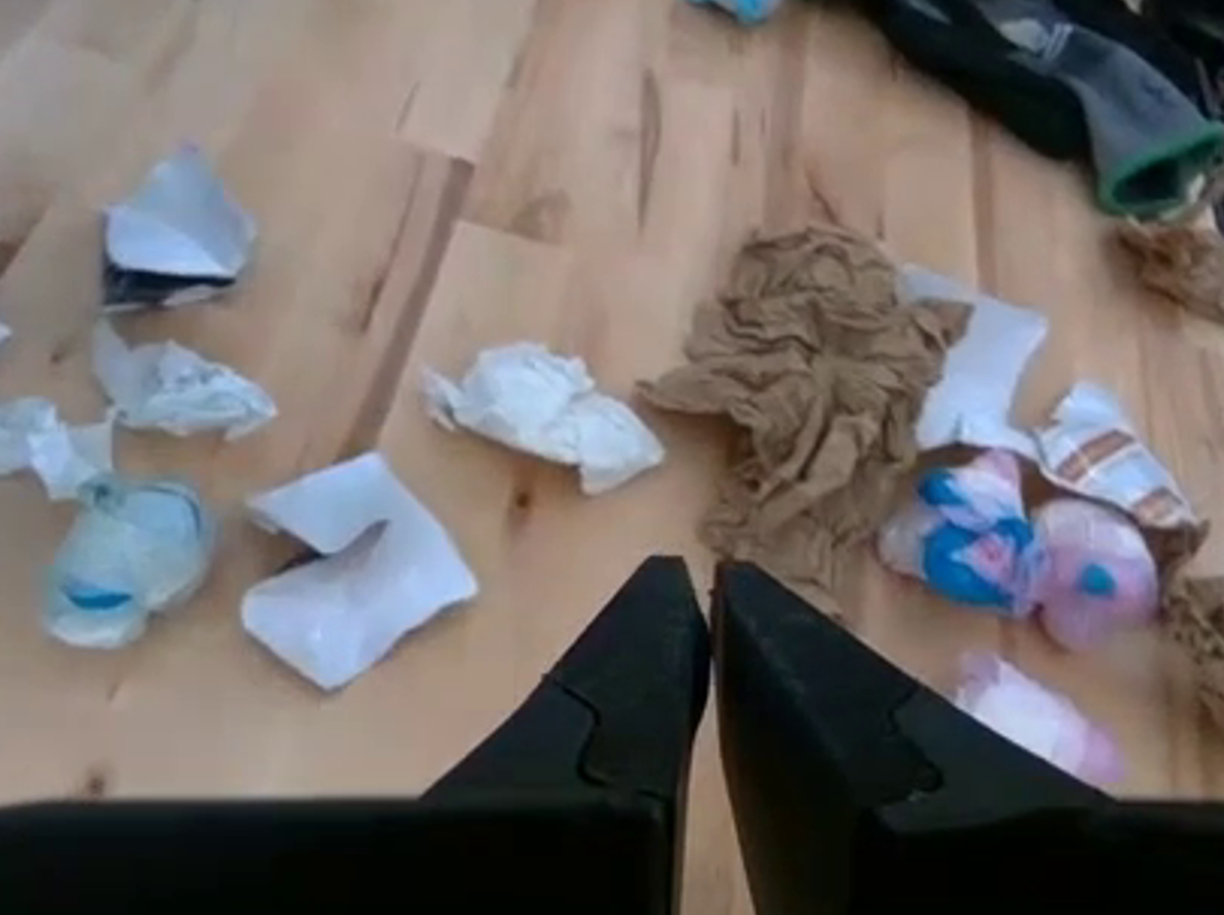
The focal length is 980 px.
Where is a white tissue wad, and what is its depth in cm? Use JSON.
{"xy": [346, 602], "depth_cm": 28.0}
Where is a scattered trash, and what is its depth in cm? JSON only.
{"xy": [176, 391], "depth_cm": 28.6}
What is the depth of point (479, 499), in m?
0.319
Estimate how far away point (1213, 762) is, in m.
0.337
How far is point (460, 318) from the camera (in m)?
0.356
